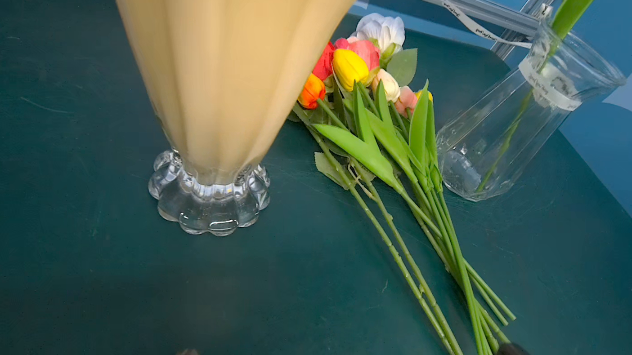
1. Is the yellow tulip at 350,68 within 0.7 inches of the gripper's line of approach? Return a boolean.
False
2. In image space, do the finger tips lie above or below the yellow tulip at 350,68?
Below.
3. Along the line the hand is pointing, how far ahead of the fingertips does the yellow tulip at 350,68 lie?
About 0.268 meters.
